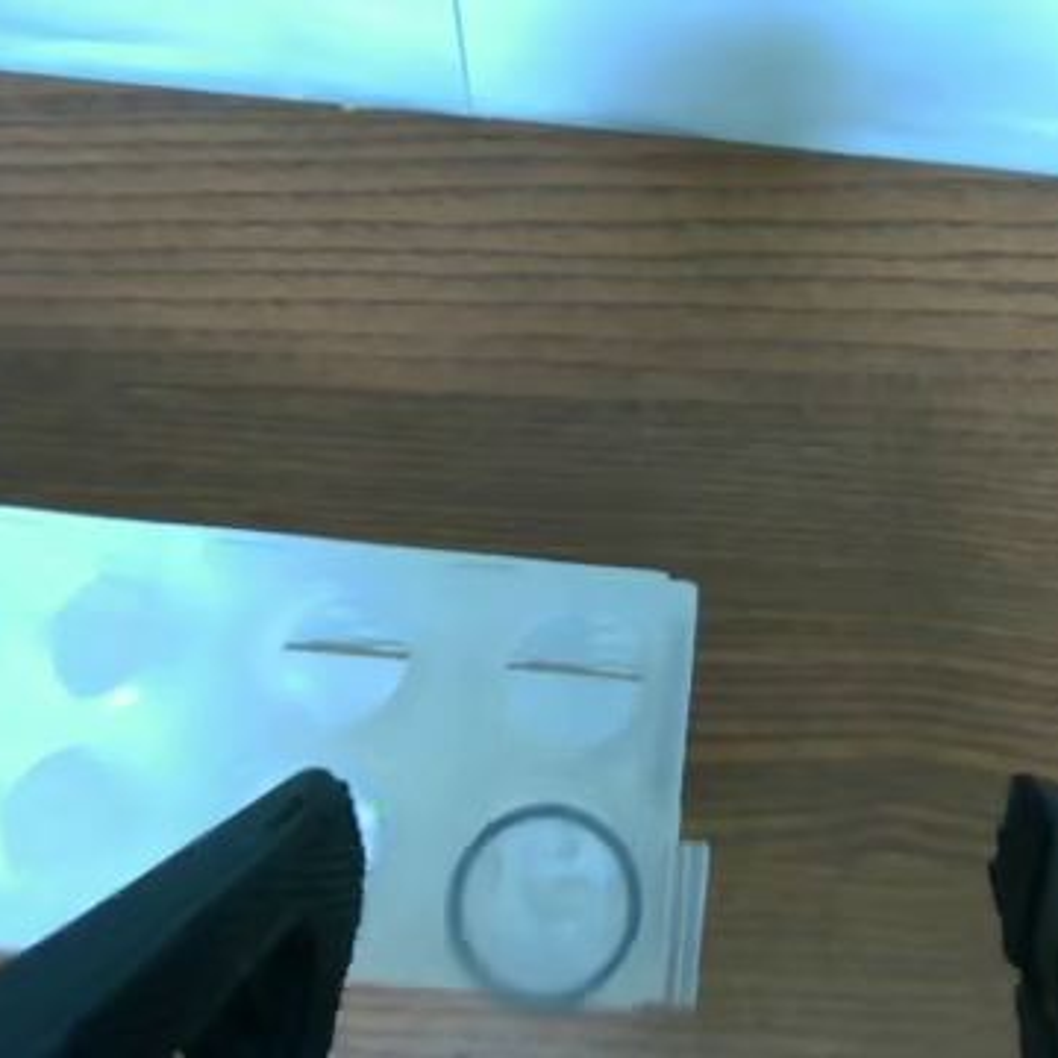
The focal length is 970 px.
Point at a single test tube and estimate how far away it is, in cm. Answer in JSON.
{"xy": [545, 900], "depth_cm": 12.6}
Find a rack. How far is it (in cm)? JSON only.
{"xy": [180, 692], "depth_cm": 12.7}
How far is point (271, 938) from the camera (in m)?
0.073
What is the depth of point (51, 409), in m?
0.227
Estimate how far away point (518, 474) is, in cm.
23.1
